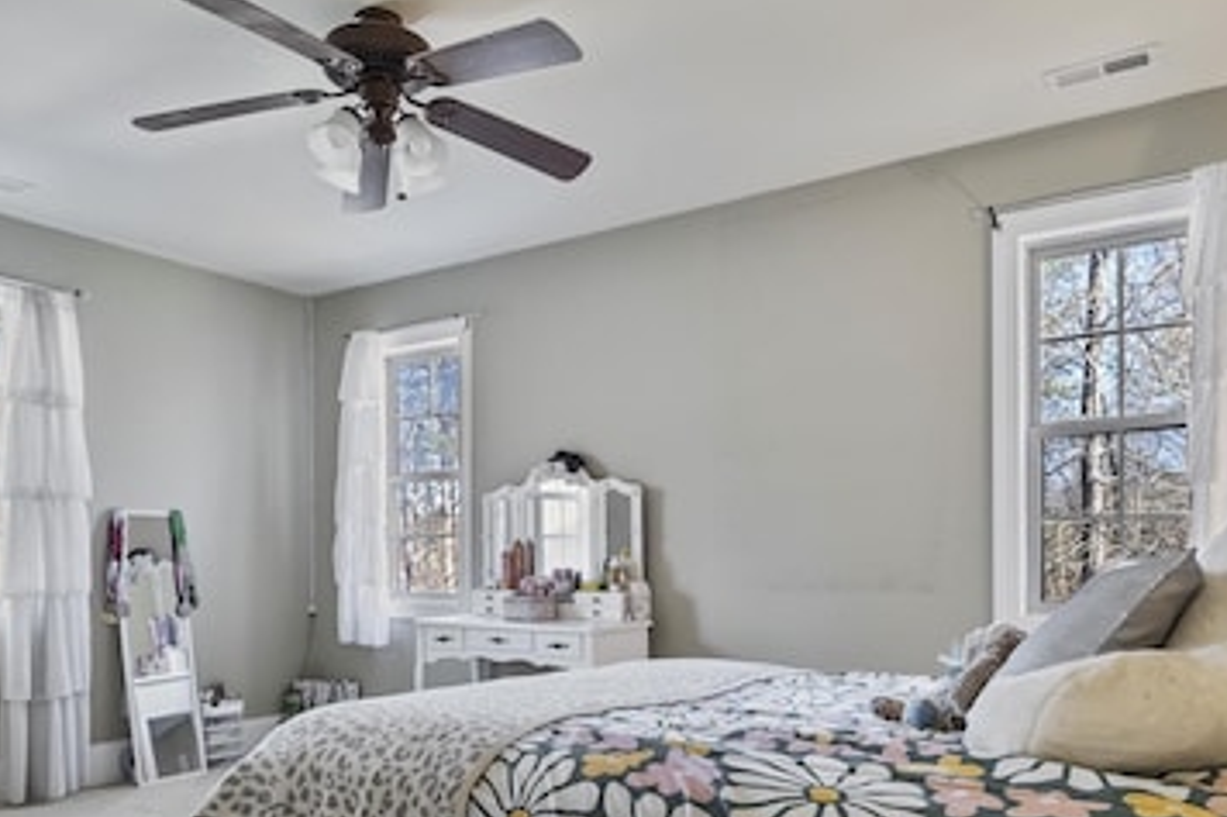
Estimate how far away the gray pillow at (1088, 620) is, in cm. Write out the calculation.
Endpoints: (999, 673), (1193, 551)
Physical size ≈ 37.7 cm
Apparent size = √((1193 - 999)² + (673 - 551)²) = 229 px
Focal length ≈ 1000 px
Depth = focal length × physical size / apparent size = 1000 × 37.7 / 229 = 164.6 cm
